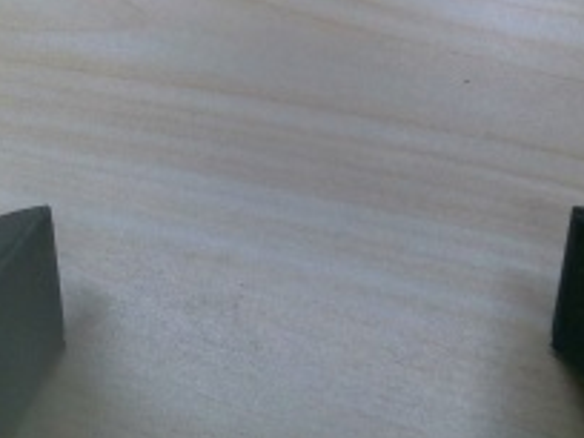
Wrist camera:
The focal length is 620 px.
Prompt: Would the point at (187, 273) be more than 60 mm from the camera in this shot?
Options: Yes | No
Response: Yes

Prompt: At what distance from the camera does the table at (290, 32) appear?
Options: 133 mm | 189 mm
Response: 133 mm

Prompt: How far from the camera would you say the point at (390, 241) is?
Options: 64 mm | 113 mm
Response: 113 mm

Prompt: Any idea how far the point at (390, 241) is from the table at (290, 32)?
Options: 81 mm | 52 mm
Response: 52 mm

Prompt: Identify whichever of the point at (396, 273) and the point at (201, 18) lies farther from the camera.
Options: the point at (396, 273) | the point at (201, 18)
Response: the point at (201, 18)

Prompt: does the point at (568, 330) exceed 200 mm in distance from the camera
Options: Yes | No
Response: No

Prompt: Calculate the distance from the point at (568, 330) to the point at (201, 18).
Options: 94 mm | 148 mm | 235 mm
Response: 94 mm

